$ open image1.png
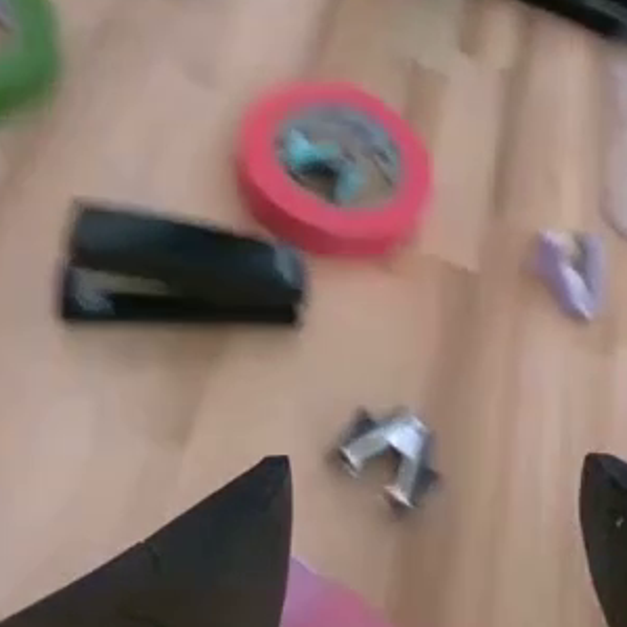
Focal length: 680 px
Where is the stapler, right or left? Left
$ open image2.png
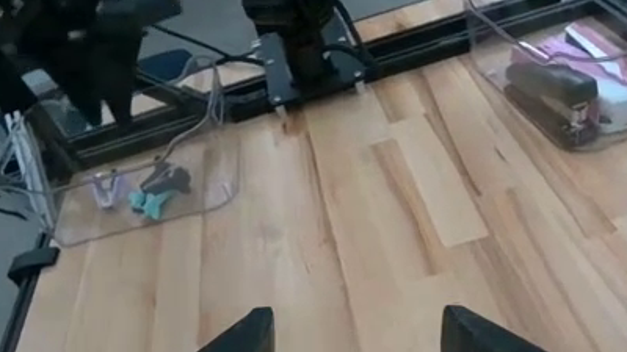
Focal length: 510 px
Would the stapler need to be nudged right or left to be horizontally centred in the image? Left
